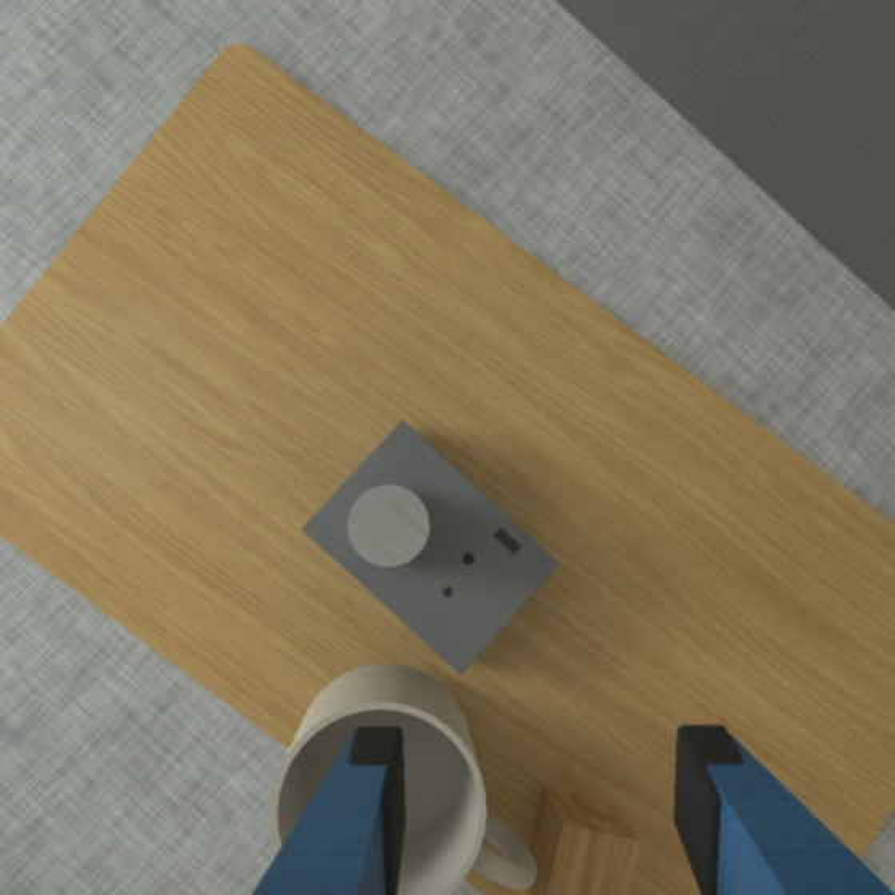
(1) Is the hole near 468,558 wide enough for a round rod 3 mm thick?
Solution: yes
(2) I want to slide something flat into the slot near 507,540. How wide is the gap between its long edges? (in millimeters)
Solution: 5
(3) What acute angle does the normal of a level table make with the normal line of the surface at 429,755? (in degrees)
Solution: 0
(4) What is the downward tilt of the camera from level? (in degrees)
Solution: 85
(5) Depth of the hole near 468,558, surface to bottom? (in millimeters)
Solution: 11
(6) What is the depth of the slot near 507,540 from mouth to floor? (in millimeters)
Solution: 8
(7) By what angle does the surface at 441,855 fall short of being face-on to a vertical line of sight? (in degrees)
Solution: 90
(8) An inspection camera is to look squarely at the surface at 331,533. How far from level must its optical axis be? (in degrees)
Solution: 90
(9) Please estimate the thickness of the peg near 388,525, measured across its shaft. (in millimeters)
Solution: 35
